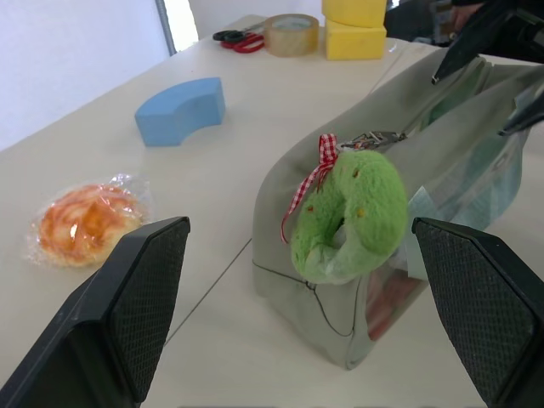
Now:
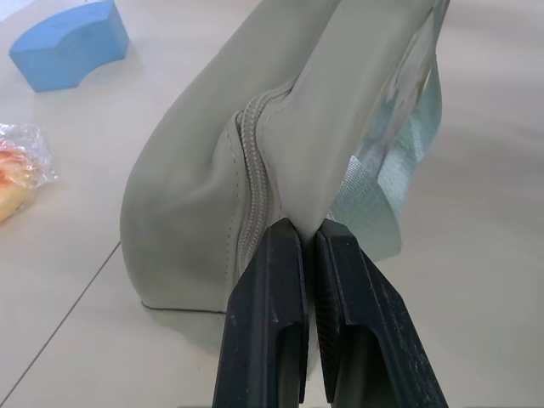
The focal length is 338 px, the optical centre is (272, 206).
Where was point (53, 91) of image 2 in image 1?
[160, 147]
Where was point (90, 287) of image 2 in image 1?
[181, 330]
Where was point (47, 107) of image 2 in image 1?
[154, 160]
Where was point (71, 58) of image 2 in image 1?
[181, 122]
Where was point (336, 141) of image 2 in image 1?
moved
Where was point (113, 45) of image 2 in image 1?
[214, 113]
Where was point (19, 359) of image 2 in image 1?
hidden
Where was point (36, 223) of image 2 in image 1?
hidden
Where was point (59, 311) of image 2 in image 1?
hidden
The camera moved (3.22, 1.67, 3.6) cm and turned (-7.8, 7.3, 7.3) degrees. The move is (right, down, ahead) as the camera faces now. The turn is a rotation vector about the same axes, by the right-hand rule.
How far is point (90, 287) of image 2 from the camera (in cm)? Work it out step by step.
Same point in image 1: (181, 330)
Lens distortion: small
Without the rotation = (181, 330) rotated by (7.8, -7.3, -7.3) degrees = (152, 297)
Shift in x = 152 - 90 = 62 px
Pixels from centre = 152 - 272 = -120 px
Depth = (focal length * move right - pixels from centre * move ahead) / shift = (338 * 3.22 - (-120) * 3.6) / 62 = (1088.36 - (-432)) / 62 = 1520.36 / 62 = 24.5 cm
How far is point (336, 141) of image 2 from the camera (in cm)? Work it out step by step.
Same point in image 1: it moved, so can't triangulate
Depth by eye ~ 8.9 cm
